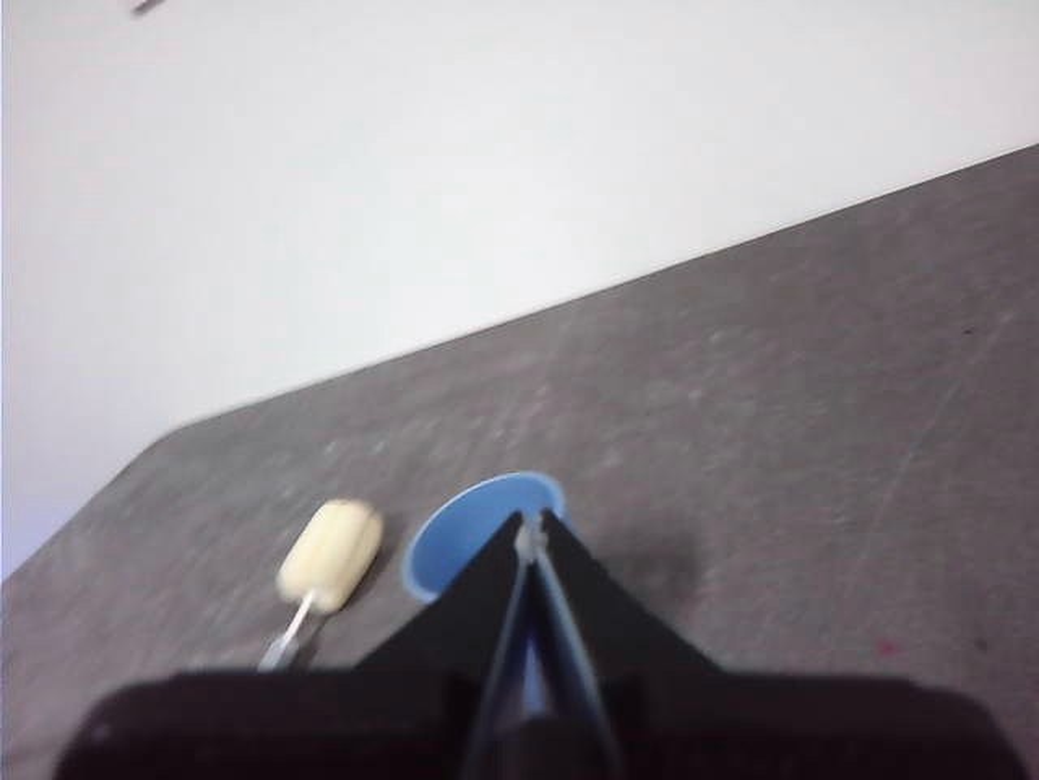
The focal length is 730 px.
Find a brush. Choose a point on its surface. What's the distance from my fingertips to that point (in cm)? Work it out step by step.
Where the fingertips would meet: pixel (531, 529), depth ≈ 13.4 cm
Brush: pixel (330, 558), depth ≈ 51.0 cm
Forward = object depth - fingertip depth = 51.0 - 13.4 = 37.6 cm
Right of the fingertips ≈ -14.1 cm
Down from the fingertips ≈ 9.3 cm
Distance = √(forward² + right² + down²) = √(37.6² + (-14.1)² + 9.3²) = 41.2 cm
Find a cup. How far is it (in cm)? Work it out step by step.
Pixel: (471, 530)
Opposite edges: (401, 573), (555, 483)
Span in pixels = √((555 - 401)² + (573 - 483)²) = 178 px
Actual span ≈ 8.5 cm
Distance from the camera = focal length · actual span / span in pixels = 730 · 8.5 / 178 = 34.9 cm
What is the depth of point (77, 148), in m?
0.843
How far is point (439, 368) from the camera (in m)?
0.831
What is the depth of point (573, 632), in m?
0.088
